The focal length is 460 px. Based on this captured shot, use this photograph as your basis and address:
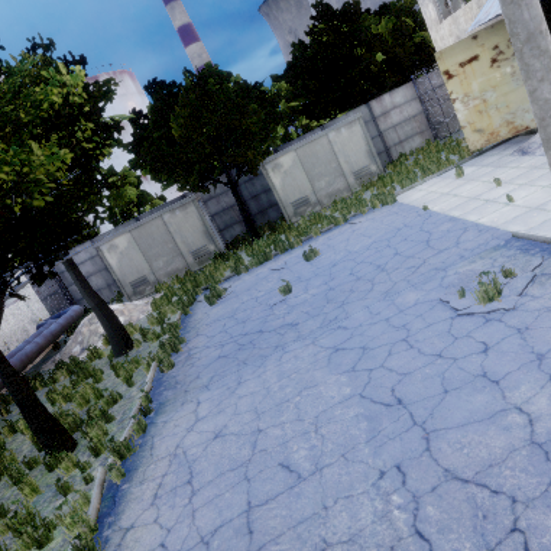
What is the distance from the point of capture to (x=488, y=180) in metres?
14.3

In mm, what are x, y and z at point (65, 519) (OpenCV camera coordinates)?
(-3073, 3588, 7063)

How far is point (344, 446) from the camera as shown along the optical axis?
6061 mm

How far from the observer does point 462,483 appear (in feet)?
15.4

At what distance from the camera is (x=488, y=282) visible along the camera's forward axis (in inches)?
322

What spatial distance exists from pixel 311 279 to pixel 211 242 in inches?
429

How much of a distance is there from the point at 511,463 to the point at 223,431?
4.65 metres

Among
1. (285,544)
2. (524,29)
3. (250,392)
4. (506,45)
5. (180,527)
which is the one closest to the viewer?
(285,544)

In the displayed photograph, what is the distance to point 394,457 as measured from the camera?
5.45 m

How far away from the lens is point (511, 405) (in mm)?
5301

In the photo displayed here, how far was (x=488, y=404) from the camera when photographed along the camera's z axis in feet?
18.0

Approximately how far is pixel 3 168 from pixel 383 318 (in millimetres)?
7268

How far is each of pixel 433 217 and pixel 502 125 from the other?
19.8 feet

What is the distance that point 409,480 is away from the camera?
503 cm

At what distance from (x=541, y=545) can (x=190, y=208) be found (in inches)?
817

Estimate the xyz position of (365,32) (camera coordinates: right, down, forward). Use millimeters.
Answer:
(4742, -12765, 23697)

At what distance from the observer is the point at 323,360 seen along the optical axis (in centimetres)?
849

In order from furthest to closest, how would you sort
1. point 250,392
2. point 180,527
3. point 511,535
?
point 250,392, point 180,527, point 511,535

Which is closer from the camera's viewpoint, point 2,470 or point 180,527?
point 180,527

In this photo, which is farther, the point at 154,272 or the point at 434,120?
the point at 434,120

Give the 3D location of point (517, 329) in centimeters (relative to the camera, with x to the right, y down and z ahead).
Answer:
(349, 76, 657)

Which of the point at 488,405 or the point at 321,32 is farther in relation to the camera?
the point at 321,32

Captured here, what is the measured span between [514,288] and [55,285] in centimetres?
2564
